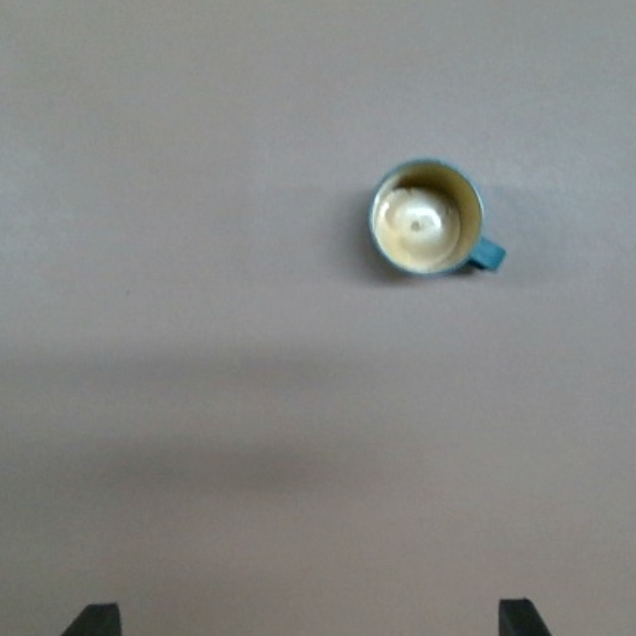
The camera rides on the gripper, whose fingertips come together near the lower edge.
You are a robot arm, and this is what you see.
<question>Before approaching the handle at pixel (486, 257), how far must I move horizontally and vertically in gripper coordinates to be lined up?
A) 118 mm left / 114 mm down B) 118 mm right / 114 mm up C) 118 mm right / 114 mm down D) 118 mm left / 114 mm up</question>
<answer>B</answer>
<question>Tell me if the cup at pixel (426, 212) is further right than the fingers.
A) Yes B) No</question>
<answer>A</answer>
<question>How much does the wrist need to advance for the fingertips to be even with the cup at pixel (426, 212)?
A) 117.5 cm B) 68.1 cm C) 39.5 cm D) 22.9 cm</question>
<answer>C</answer>
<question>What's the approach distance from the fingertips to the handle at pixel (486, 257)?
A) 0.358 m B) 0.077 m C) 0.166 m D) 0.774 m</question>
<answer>A</answer>
